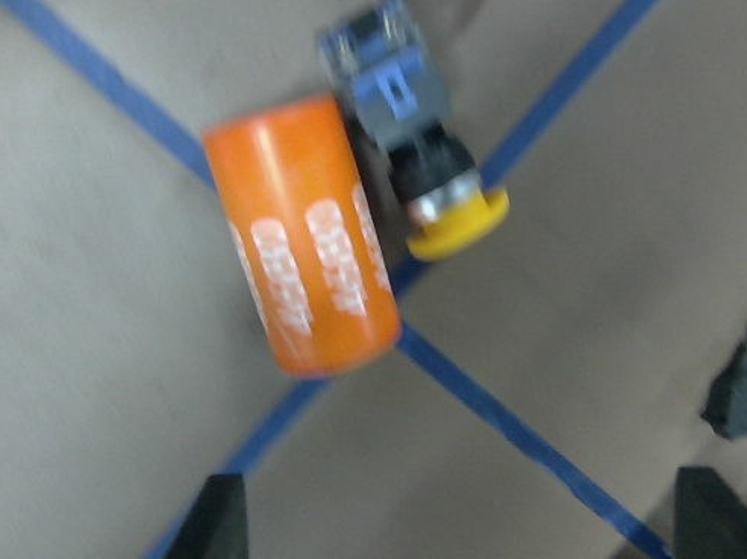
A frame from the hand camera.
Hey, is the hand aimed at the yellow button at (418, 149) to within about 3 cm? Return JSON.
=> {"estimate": false}
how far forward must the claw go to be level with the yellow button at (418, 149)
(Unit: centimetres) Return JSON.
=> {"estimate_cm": 8.1}
